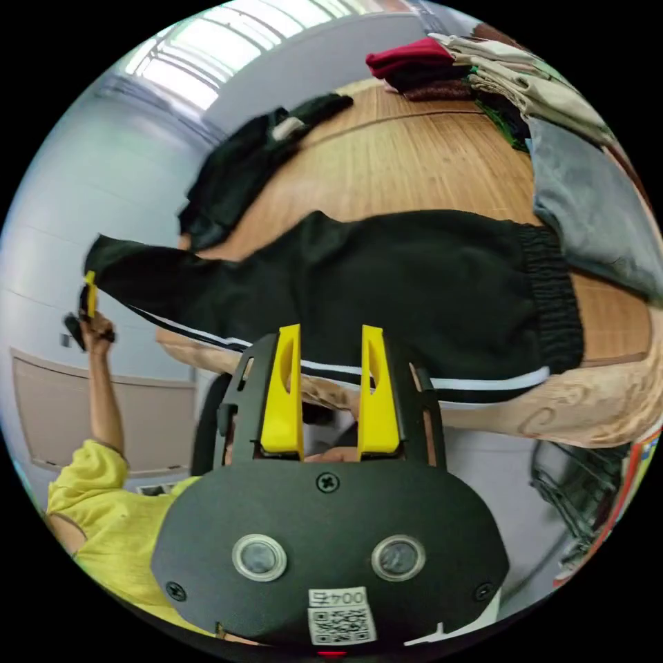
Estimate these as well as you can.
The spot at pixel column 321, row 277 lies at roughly 34.6 cm from the camera.
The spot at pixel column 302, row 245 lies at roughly 37.7 cm from the camera.
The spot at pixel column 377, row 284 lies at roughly 28.9 cm from the camera.
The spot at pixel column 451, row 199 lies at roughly 26.3 cm from the camera.
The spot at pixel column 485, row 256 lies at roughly 19.8 cm from the camera.
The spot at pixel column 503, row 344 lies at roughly 17.5 cm from the camera.
